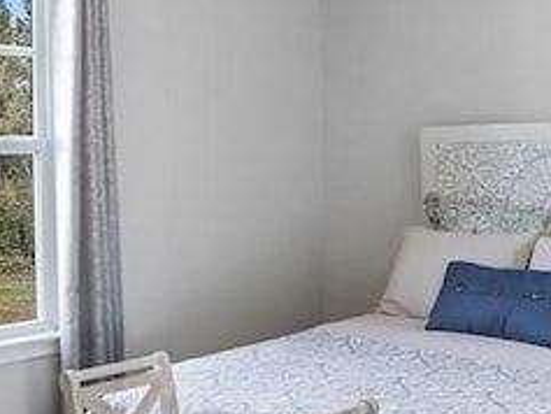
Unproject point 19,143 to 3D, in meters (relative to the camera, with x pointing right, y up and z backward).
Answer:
(-1.03, 0.26, -3.48)

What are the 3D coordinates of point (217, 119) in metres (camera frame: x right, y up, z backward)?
(-0.28, 0.43, -4.22)

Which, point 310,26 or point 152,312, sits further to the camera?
point 310,26

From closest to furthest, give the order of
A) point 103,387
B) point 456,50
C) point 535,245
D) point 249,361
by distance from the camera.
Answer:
point 103,387, point 249,361, point 535,245, point 456,50

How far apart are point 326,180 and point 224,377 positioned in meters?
2.26

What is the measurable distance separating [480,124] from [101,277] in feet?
6.40

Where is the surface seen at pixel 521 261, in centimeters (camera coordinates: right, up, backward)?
(99, -22, -351)

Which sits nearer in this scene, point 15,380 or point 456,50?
point 15,380

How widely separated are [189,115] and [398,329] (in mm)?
1414

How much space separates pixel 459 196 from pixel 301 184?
0.91 metres

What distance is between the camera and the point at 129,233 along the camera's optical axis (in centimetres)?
380

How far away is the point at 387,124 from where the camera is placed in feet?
15.0

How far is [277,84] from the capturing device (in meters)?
4.55

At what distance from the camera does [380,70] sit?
4.59 metres

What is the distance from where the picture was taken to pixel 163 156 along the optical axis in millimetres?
3956

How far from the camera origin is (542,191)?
393cm

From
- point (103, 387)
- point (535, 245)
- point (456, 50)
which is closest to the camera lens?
point (103, 387)

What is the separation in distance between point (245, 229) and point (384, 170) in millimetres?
824

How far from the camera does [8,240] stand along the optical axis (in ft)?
11.5

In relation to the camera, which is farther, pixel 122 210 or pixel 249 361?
pixel 122 210

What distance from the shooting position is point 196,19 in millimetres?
4085

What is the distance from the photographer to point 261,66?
4.45m

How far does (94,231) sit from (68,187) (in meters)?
0.20
